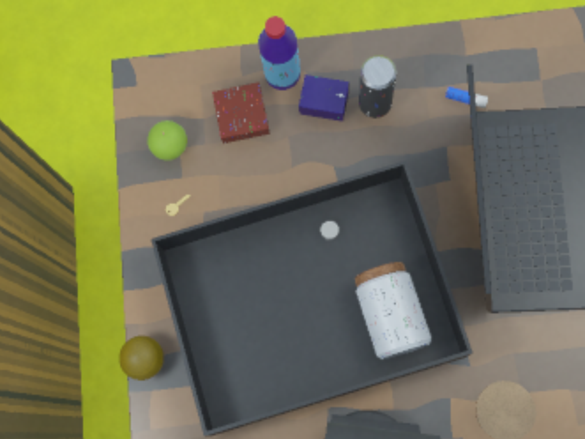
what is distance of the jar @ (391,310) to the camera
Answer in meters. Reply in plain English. About 1.30 m from the camera.
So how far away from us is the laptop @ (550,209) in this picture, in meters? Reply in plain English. It's 1.40 m away.
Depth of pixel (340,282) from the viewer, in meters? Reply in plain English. 1.40 m, roughly.
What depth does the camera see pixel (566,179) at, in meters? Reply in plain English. It's roughly 1.41 m from the lens.
